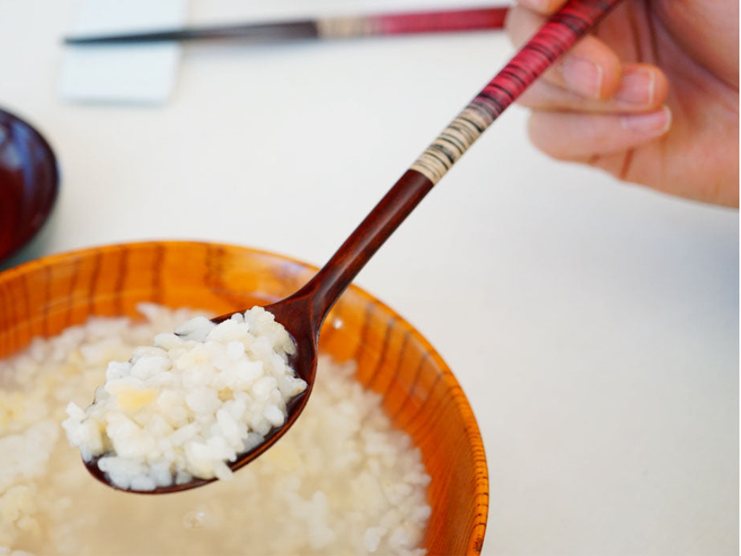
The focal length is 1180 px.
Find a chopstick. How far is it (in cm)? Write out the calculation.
Location: (320, 27)
Edges: (63, 41), (502, 17)
Size in pixels = √((502 − 63)² + (41 − 17)²) = 440 px
Actual size ≈ 15.4 cm
Distance = focal length × actual size ÷ size in pixels = 1180 × 15.4 ÷ 440 = 41.3 cm
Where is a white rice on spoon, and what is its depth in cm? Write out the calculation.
Location: (188, 402)
Edges: (83, 456), (293, 345)
Size in pixels = √((293 − 83)² + (456 − 345)²) = 238 px
Actual size ≈ 5.1 cm
Distance = focal length × actual size ÷ size in pixels = 1180 × 5.1 ÷ 238 = 25.3 cm
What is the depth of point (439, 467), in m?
0.273
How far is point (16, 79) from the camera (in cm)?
40.7
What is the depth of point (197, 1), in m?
0.443
